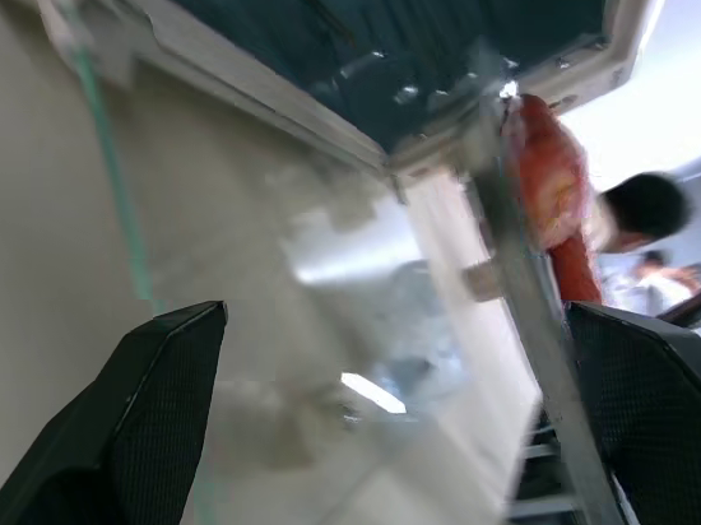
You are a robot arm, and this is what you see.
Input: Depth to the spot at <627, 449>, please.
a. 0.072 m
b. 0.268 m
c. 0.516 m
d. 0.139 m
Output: a
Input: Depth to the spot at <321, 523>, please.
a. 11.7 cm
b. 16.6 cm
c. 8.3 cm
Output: b
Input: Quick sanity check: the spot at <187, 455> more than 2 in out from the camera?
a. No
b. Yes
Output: b
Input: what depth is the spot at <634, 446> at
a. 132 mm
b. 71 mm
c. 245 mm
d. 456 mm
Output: b
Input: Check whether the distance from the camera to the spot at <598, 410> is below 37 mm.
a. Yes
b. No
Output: b
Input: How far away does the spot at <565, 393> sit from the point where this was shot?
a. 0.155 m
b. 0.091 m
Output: b
